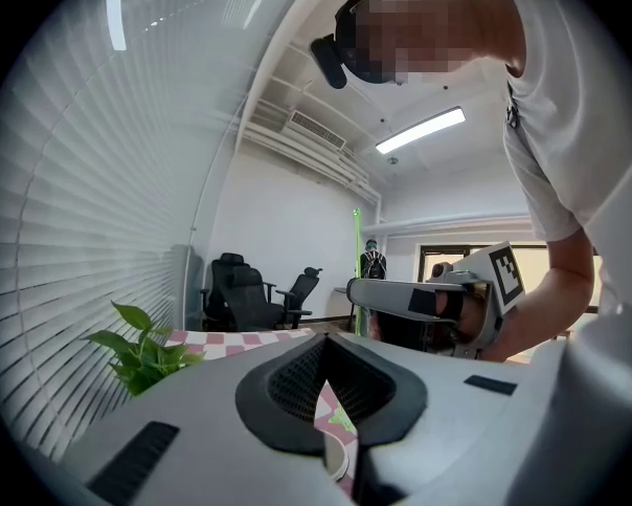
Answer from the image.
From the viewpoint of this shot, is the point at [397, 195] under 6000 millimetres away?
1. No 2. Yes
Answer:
2
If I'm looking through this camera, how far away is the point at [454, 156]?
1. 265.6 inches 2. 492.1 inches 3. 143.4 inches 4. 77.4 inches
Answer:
4
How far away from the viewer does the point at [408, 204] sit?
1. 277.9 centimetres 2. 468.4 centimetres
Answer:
1
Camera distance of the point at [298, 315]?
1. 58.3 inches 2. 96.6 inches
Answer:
1
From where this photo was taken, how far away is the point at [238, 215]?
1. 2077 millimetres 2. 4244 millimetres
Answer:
1
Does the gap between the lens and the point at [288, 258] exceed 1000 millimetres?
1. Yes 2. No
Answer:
1
